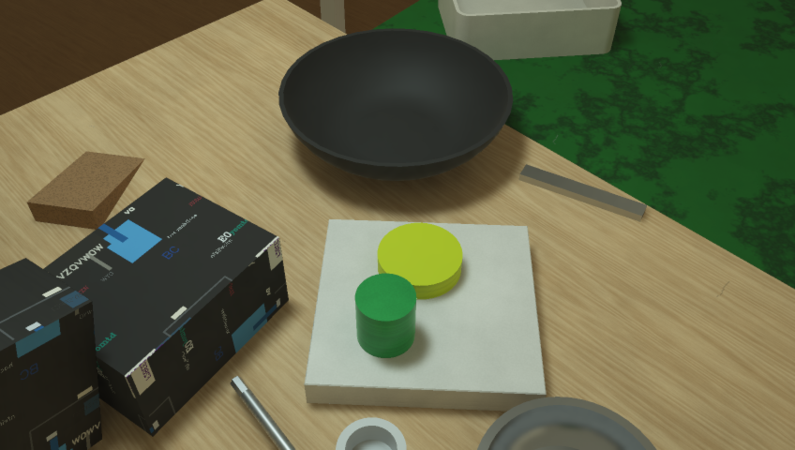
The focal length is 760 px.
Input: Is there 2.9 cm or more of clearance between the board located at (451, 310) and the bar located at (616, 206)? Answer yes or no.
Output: Yes
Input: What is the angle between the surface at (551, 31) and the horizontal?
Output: ~90°
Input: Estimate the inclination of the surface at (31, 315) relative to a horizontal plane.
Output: ~15°
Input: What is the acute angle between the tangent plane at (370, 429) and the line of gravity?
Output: ~5°
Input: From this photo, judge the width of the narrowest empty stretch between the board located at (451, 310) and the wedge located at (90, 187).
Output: ~13.6 cm
